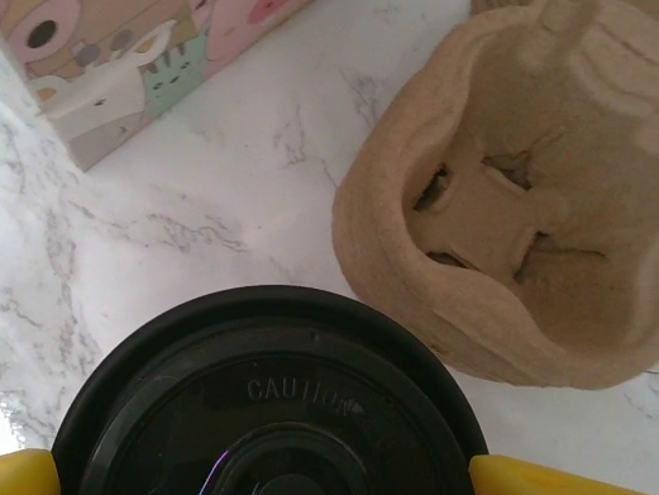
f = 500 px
To bring the camera into contact with one of the black lid seen at (271,395) or the brown cup carrier seen at (511,229), which needs less travel?

the black lid

Suppose a robot drags the brown cup carrier seen at (511,229) a little to the right. Relative to the image, is that away from the centre or toward the centre?

away from the centre

Putting the brown cup carrier seen at (511,229) into the spot the black lid seen at (271,395) currently occupies means moving it which way in the image, right or left?

left

Which direction should the black lid seen at (271,395) be pushed, toward the camera or away from the camera, so it ends up the same distance from the lens as the brown cup carrier seen at (511,229)?

away from the camera

